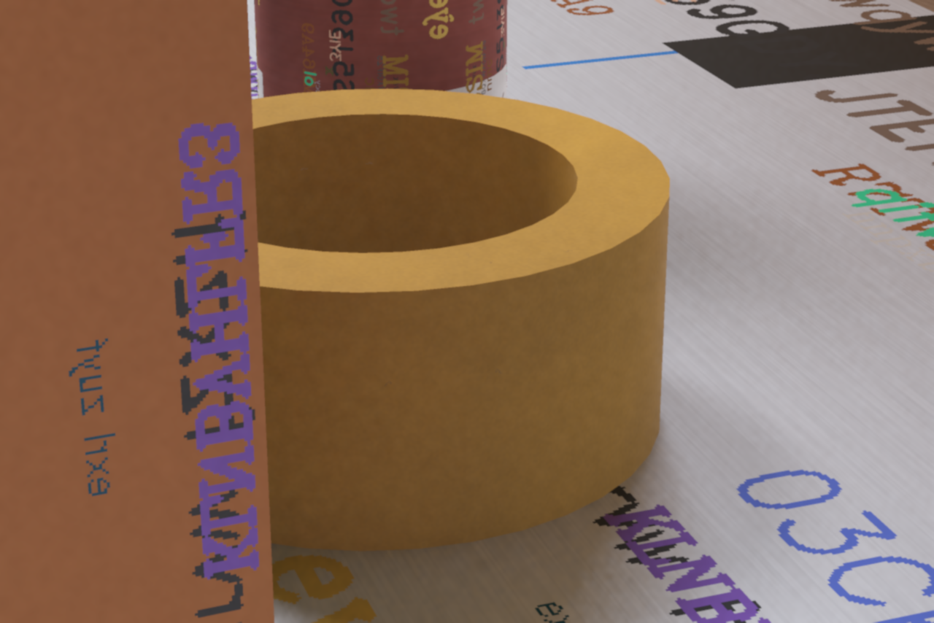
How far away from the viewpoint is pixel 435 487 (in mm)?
344

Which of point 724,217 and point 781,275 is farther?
point 724,217

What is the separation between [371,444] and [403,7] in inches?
7.08

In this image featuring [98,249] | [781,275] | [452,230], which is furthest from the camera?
[781,275]

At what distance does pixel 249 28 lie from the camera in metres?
0.649

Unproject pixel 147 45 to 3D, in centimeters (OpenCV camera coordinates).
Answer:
(-3.5, -2.9, 22.3)

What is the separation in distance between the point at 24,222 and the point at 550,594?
0.452 feet

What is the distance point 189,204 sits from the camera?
0.232 m

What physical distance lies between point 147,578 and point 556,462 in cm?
11.8

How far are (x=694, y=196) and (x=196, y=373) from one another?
0.284 m

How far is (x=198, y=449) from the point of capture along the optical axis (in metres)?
0.244

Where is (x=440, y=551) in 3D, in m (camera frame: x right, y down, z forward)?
(-0.005, 0.041, 0.347)

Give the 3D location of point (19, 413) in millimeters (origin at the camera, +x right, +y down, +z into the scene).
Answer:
(-52, 12, 234)

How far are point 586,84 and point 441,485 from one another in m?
0.271

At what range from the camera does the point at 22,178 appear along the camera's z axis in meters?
0.223

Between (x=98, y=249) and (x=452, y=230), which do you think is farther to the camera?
(x=452, y=230)

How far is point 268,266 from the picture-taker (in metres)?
0.338

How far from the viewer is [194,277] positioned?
0.236 metres

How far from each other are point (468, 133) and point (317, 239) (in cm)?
3.9

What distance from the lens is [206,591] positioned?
0.252 meters

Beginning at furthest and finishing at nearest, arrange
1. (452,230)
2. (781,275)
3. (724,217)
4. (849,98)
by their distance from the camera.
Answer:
(849,98) > (724,217) > (781,275) > (452,230)

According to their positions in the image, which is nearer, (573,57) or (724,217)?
(724,217)

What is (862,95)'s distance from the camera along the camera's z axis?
22.98 inches
